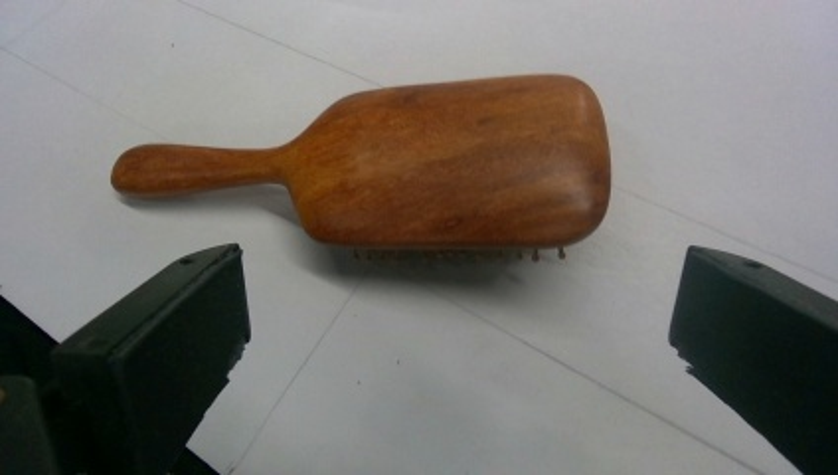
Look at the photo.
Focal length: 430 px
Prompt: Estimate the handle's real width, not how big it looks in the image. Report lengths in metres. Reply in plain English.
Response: About 0.022 m.

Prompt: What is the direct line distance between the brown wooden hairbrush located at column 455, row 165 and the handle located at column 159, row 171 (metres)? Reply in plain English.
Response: I'd say 0.149 m.

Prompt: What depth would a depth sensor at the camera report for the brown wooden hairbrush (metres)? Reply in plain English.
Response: About 0.169 m from the camera.

